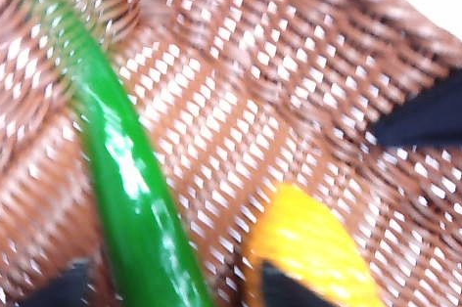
[INFO] fingertip plane to the brown wicker basket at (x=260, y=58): 0.11 m
[INFO] the brown wicker basket lateral position vs fingertips: 0.04 m to the right
[INFO] Tool tip up/down in camera frame to the brown wicker basket: Up
